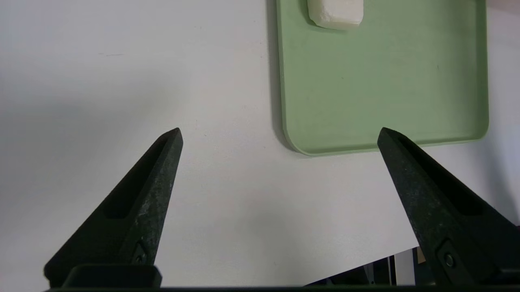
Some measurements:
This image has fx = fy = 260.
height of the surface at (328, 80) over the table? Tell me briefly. Its height is 0.0 cm.
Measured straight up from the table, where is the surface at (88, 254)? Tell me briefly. Its height is 16.5 cm.
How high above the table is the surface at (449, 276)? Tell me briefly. It's 19.3 cm up.
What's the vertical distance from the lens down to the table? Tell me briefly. It's 23.9 cm up.
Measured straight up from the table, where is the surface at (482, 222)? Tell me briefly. It's 19.9 cm up.
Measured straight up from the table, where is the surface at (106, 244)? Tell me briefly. Its height is 16.4 cm.
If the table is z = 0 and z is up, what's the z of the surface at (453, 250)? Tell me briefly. It's 19.5 cm up.
